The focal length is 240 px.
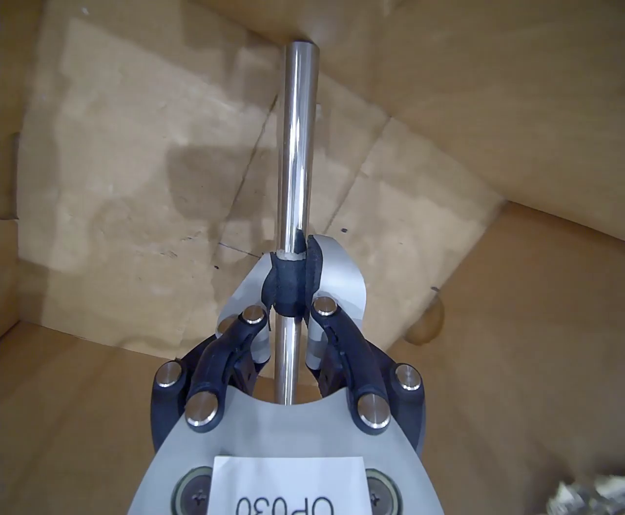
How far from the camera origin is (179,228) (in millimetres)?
182

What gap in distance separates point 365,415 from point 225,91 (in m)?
0.181

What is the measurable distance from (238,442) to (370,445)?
3.6 cm

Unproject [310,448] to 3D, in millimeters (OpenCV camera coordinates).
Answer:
(4, 51, 61)

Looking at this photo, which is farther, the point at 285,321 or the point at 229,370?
the point at 285,321

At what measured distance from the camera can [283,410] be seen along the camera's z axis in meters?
0.066

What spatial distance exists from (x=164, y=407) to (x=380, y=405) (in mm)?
61

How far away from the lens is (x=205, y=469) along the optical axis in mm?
58

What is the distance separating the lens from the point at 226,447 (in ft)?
0.199

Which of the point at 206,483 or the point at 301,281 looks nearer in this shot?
the point at 206,483

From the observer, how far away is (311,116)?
0.116 m

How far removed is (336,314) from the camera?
8.3cm

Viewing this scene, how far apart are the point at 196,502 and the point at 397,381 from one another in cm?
6.1

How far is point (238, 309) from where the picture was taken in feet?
0.308

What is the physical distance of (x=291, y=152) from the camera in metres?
0.119

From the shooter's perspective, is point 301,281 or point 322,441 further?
point 301,281

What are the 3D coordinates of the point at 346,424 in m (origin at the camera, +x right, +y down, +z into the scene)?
(0.014, 0.048, 0.064)

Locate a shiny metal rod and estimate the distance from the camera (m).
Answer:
[299,147], 0.118 m
